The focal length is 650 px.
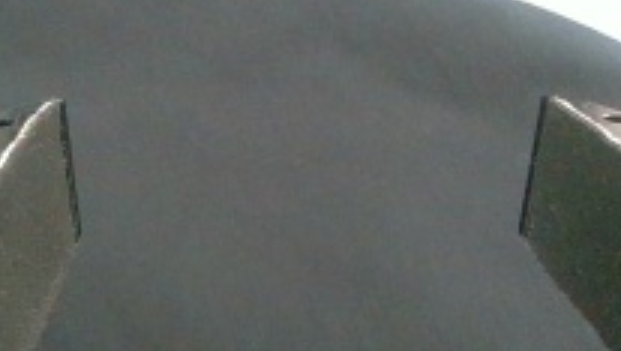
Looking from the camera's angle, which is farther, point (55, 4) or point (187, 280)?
point (55, 4)

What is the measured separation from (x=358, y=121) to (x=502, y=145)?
5.5cm

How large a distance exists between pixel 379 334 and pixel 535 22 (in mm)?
187

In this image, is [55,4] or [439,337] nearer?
[439,337]

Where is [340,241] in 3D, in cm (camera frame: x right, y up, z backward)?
(0.9, -2.2, -21.8)

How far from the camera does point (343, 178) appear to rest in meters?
0.24

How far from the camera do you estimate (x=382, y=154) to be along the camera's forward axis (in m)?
0.25

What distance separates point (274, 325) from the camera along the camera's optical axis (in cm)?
19.3

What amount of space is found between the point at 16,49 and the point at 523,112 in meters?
0.21

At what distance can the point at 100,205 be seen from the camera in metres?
0.21

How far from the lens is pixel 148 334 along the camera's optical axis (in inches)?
7.34

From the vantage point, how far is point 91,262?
0.20 m

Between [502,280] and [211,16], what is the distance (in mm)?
168

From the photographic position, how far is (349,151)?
9.66 inches

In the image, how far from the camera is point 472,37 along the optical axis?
302 millimetres

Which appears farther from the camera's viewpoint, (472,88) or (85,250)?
(472,88)

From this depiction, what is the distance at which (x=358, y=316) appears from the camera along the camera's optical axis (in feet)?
0.65

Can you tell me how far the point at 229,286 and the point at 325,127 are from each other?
80 millimetres

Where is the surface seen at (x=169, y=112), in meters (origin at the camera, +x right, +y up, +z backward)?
(-0.055, 0.024, -0.248)

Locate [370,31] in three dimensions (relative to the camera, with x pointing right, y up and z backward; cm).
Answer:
(2.6, 6.5, -29.7)

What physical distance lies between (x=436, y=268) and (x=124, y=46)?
0.16m
